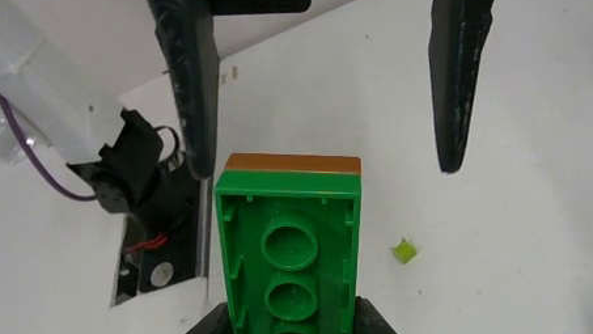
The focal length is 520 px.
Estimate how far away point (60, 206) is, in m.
0.743
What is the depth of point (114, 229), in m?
0.661
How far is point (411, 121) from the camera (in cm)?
54.6
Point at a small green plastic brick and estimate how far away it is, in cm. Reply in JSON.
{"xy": [287, 223], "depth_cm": 11.5}
